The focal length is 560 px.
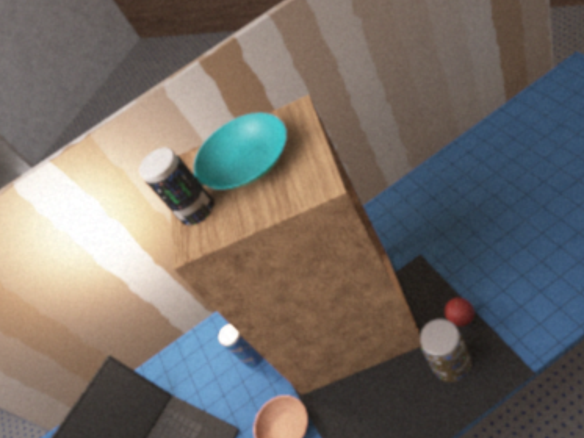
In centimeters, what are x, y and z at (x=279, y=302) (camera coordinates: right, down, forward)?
(-2.1, 15.0, 101.1)

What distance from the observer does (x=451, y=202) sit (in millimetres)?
1426

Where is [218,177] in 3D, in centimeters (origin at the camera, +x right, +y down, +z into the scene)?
(-12.5, -7.1, 97.8)

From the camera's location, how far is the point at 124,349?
63.11 inches

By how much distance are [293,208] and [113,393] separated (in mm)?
719

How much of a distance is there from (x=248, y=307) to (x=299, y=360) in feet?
0.76

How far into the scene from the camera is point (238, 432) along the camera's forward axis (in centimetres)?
127.3

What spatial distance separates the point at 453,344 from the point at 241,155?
0.53m

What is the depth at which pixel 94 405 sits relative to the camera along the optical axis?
127.6 cm

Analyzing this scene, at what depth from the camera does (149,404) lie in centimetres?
135.6

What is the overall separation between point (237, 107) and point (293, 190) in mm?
493

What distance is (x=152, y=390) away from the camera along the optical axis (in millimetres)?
1362

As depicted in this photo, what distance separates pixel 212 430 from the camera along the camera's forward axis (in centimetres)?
129.3

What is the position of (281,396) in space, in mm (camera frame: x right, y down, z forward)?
(-23, 393, 1250)

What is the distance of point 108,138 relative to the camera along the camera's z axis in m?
1.23

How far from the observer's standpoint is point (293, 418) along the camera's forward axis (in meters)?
1.24
